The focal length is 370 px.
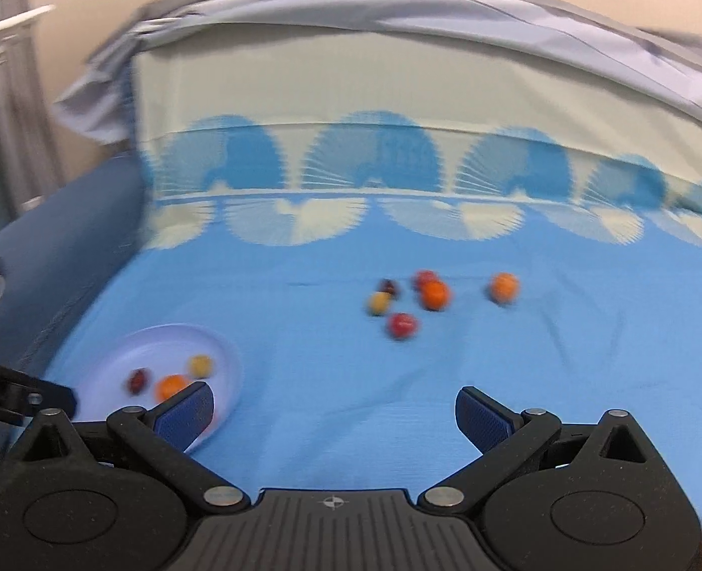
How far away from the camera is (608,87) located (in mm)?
592

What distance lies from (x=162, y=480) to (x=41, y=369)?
1.577ft

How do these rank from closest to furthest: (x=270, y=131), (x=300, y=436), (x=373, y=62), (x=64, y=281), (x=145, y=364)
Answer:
(x=300, y=436) < (x=145, y=364) < (x=64, y=281) < (x=373, y=62) < (x=270, y=131)

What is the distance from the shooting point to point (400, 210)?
2.267ft

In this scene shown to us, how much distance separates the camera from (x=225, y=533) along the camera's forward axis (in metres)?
0.045

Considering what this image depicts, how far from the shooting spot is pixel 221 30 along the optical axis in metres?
0.590

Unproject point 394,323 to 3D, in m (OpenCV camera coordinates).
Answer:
(0.050, 0.044, 0.428)

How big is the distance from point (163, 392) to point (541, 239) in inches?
24.12

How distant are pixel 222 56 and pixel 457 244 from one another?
574 mm

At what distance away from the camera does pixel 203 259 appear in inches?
23.88

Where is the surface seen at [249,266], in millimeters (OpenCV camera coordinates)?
(-160, -30, 580)

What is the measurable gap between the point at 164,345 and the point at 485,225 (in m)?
0.552

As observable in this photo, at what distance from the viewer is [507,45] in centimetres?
57.5

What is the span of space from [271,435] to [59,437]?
0.908 ft

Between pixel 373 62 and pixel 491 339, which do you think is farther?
pixel 373 62

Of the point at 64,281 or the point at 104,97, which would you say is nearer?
the point at 64,281

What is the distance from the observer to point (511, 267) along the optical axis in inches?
20.98

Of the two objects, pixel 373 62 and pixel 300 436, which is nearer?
pixel 300 436

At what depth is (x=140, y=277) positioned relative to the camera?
56.7 cm

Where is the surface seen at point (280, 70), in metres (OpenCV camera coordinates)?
(-0.131, -0.414, 0.630)

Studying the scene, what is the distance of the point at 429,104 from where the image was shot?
65.4 cm

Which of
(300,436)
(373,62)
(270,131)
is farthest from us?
(270,131)

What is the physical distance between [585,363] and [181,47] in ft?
2.885
